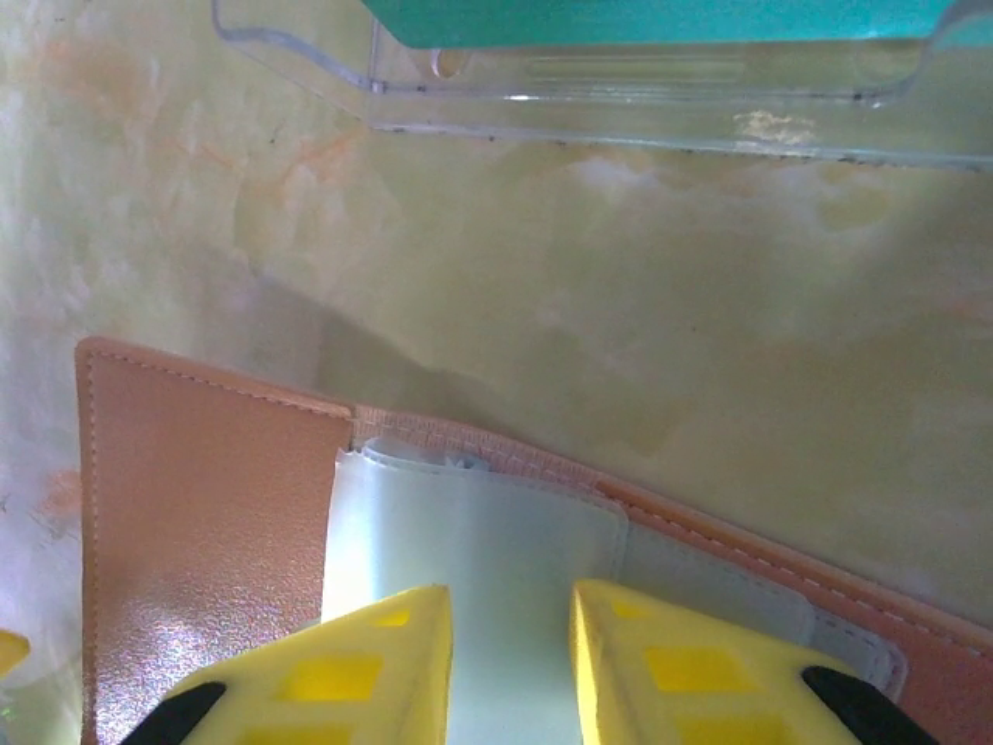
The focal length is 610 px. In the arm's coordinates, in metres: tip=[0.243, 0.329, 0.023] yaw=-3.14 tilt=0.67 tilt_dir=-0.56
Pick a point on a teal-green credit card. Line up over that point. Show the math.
Teal-green credit card: at (425, 24)
Going straight down, the gripper lands at: (526, 599)
Error right in the image ≈ -0.013 m
Error up in the image ≈ 0.090 m
Image right, in the arm's axes = (cos(yaw), sin(yaw)) = (cos(-3.14), sin(-3.14)) = (-1.000, -0.002)
Image up, in the arm's axes = (-sin(yaw), cos(yaw)) = (0.002, -1.000)
Move = error right × image right + error up × image up = -0.013 × (-1.000, -0.002) + 0.090 × (0.002, -1.000) = (0.013, -0.090) m
Goal = tip + move = (0.243, 0.329) + (0.013, -0.090) = (0.256, 0.239) m
Length of the move = √(0.013² + (-0.090)²) = 0.091 m
Lined up before the move (within 0.02 m)? 0.091 ≥ 0.02, so no
